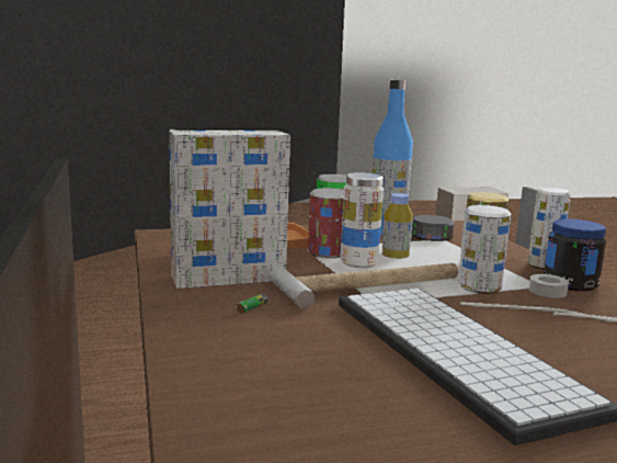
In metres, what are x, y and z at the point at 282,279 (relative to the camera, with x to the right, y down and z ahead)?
(-0.038, 0.068, 0.908)

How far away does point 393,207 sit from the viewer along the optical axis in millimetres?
1098

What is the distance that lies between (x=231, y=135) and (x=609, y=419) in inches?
22.83

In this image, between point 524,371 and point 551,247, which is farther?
point 551,247

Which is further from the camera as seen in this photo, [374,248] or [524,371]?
[374,248]

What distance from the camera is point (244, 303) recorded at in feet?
2.744

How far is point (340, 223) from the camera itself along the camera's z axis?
1080 millimetres

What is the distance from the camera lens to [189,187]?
0.890 meters

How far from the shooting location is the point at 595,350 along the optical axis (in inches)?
30.13

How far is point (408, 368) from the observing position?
27.57 inches

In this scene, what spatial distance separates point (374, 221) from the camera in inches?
40.45

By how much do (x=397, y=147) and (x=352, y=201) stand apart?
0.260m

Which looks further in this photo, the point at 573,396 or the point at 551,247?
the point at 551,247

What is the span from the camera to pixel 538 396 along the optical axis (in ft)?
2.003

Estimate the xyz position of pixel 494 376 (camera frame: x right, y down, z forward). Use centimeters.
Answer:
(19.0, 14.8, 64.8)

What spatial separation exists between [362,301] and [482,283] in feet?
0.681

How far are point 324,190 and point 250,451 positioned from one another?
635 mm

